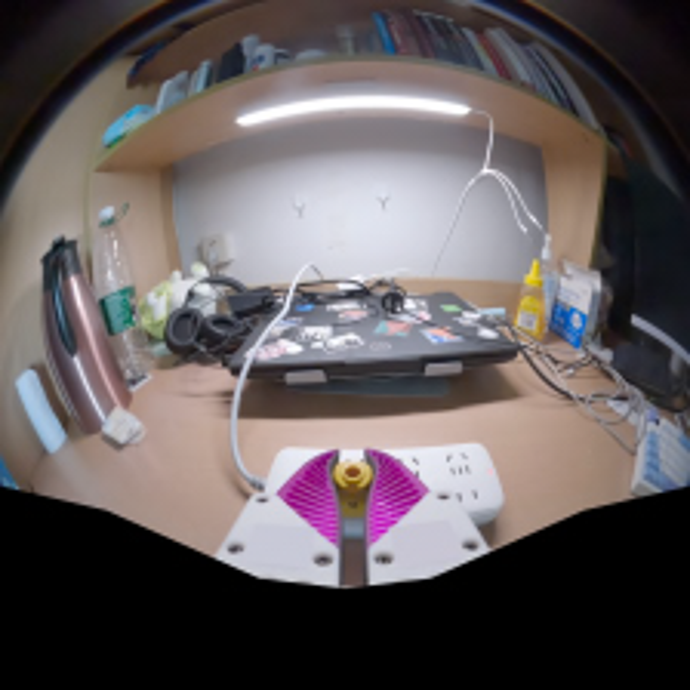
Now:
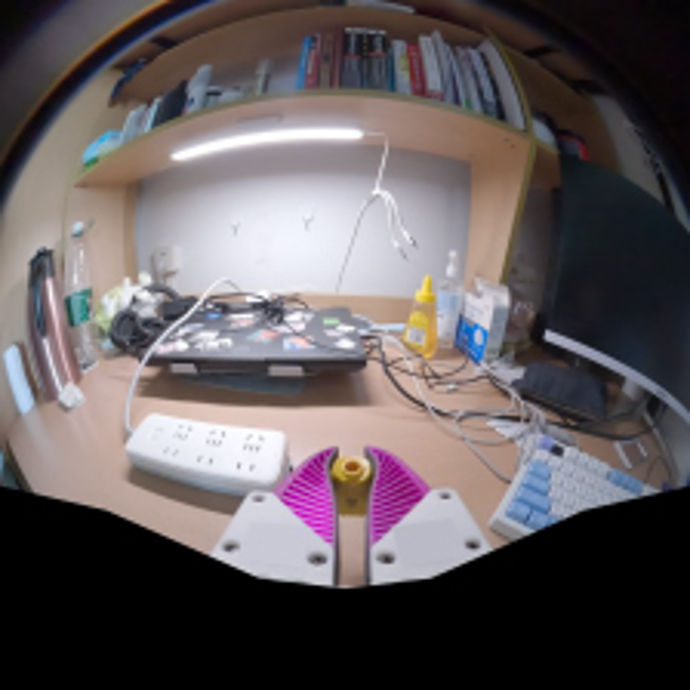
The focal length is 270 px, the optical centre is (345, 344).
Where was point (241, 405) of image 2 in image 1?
[389, 414]
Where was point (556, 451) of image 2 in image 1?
[656, 422]
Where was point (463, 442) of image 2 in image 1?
[599, 423]
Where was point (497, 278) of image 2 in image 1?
[586, 263]
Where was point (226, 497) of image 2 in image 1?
hidden
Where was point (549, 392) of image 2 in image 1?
[637, 372]
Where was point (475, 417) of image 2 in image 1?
[598, 399]
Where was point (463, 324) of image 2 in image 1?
[558, 308]
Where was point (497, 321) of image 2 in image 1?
[593, 306]
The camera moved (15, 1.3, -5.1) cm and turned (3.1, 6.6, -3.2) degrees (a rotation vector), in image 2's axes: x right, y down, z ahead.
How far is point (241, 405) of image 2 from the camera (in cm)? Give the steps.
In image 1: (389, 414)
Lens distortion: too large to triangulate
Depth by eye ≈ 33.9 cm
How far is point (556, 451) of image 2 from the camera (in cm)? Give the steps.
In image 1: (656, 422)
Lens distortion: too large to triangulate
Depth by eye ≈ 20.4 cm
